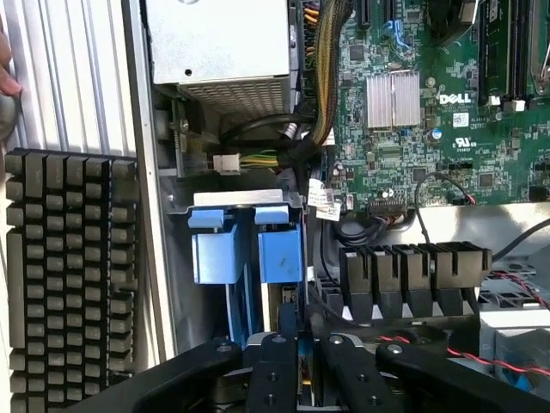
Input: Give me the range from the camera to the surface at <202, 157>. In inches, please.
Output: 7.2
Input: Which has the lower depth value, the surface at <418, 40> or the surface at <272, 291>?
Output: surface at <272, 291>
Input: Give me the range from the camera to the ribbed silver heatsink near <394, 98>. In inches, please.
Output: 11.2
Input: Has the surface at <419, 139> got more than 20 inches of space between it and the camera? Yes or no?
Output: no
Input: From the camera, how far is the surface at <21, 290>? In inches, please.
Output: 12.5
